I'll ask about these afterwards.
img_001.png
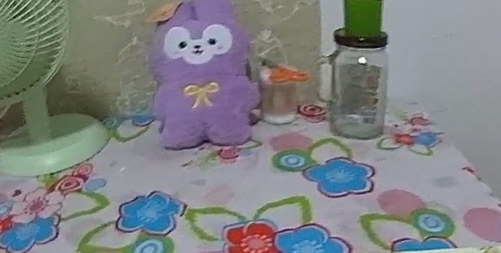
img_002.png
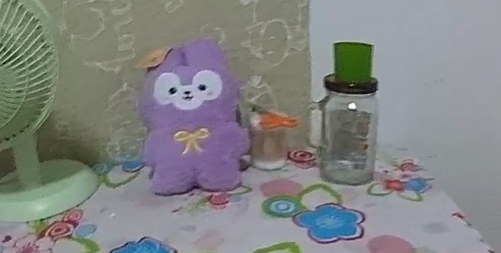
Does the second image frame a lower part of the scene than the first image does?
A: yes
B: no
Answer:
B
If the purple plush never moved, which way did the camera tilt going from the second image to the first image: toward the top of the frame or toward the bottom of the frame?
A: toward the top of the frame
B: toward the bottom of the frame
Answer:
B
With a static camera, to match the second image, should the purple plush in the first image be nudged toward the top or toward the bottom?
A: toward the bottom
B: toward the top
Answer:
A
